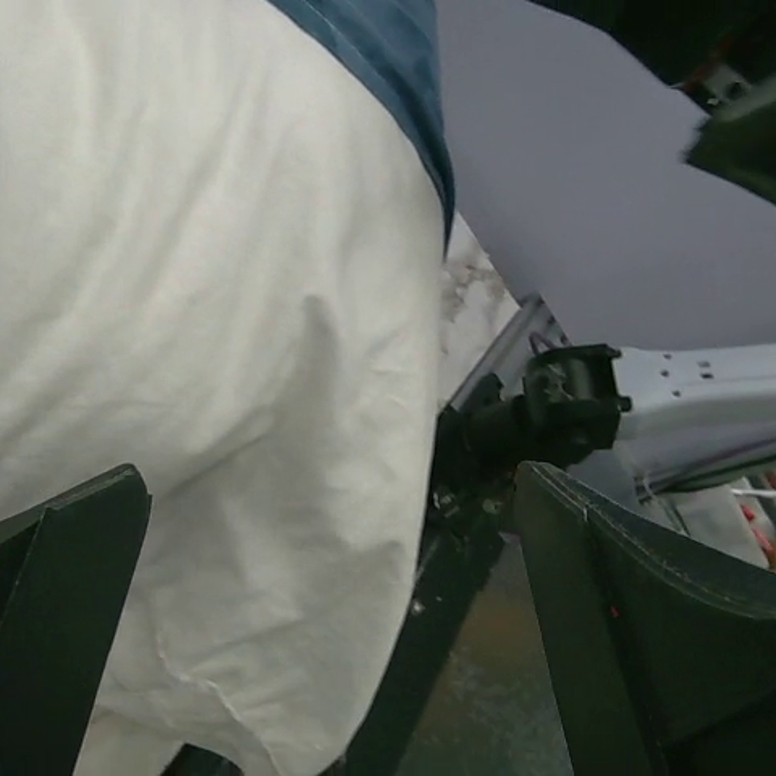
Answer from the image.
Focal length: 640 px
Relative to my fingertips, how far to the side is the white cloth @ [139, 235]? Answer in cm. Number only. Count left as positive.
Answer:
4.1
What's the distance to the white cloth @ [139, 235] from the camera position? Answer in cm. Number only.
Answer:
13.9
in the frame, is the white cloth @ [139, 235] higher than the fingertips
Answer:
yes
